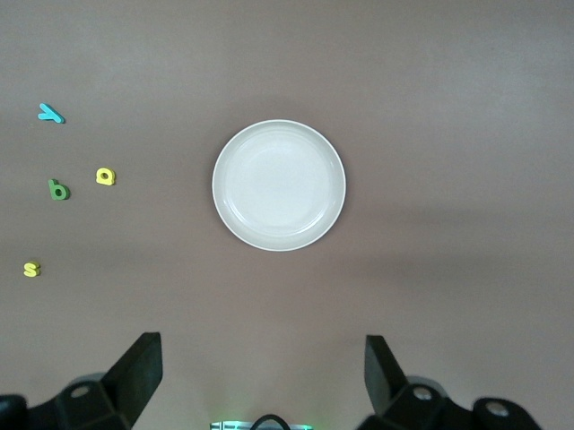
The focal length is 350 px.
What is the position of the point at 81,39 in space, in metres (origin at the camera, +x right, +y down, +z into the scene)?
(-0.294, -0.250, 0.486)

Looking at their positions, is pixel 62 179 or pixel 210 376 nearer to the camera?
pixel 62 179

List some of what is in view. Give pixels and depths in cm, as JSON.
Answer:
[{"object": "round cream-beige plate", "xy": [278, 184], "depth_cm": 53.4}]

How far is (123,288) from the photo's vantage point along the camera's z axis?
1.918 feet

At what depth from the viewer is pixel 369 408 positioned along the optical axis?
0.644 metres

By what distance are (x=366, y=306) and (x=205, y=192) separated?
0.328 m

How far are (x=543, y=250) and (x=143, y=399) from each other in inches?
25.21

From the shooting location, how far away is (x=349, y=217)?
55.0 cm

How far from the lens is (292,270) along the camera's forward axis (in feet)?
1.884

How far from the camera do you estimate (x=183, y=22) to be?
48.0 cm

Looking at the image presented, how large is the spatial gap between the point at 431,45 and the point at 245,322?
1.707 ft

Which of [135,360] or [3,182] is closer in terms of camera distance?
[135,360]

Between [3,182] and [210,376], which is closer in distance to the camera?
[3,182]

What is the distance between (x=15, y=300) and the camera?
0.590 meters

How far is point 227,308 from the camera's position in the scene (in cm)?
59.3

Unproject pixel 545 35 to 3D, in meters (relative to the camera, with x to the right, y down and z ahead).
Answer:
(0.360, -0.255, 0.484)

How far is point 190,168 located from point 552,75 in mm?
548

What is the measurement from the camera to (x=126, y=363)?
0.401 ft
